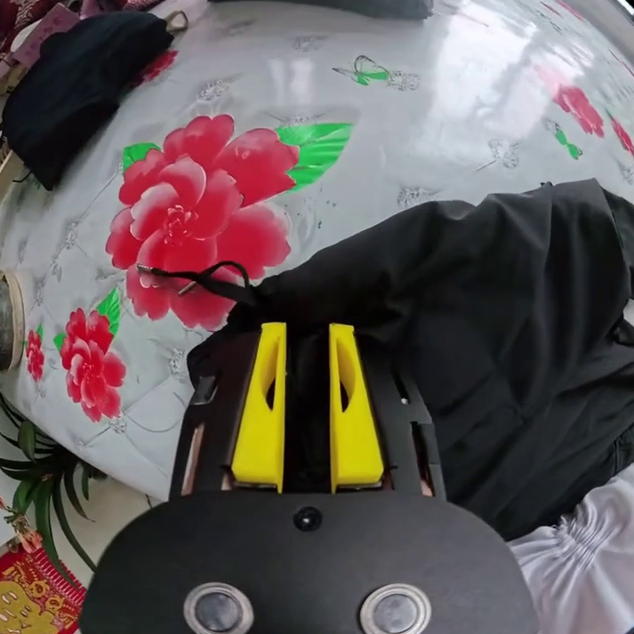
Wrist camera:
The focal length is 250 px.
(1) Which of the point at <353, 142> and the point at <147, 487> is the camera farther from? Return JSON.
Solution: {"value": "point at <147, 487>"}
(2) Based on this photo, what's the distance between the point at <242, 171> and the point at <155, 206> in cm? Return JSON.
Solution: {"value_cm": 9.5}
(3) distance from camera to the point at <155, 206> in cm? Return JSON.
Solution: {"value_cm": 20.1}
(4) Tell me if the point at <140, 307> is beyond 10 cm from the camera. Return JSON.
Solution: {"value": true}
(5) depth of the point at <242, 171>
In cm, please. Return JSON.
Solution: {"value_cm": 19.2}
(6) Between the point at <147, 487> and the point at <155, 353>, how far is it in cm? Return JSON.
Solution: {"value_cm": 17.6}
(7) The point at <140, 307> from the point at <353, 142>, distance in cm? Return JSON.
Solution: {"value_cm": 24.8}
(8) From the camera, how far is the point at <92, 369> in cm? Return JSON.
Solution: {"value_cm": 21.7}
